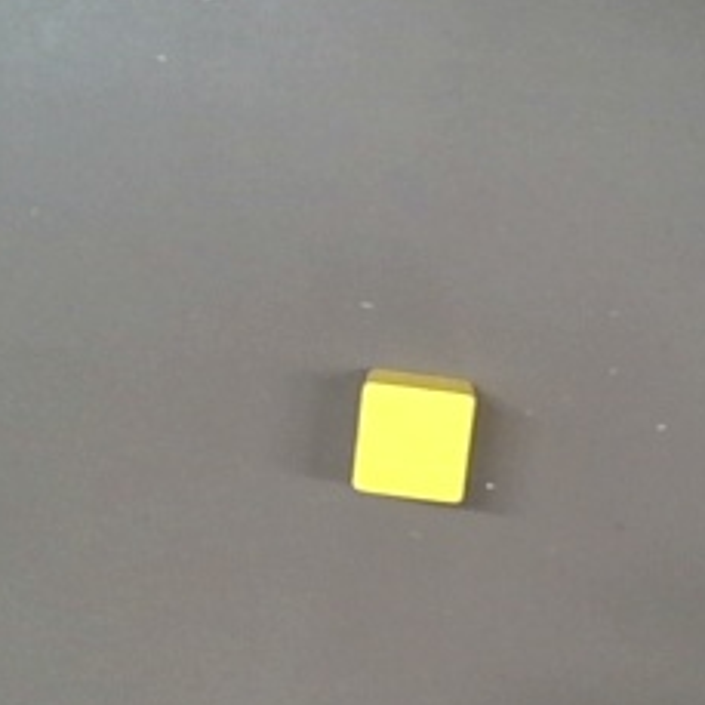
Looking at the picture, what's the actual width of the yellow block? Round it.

5 cm

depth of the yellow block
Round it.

53 cm

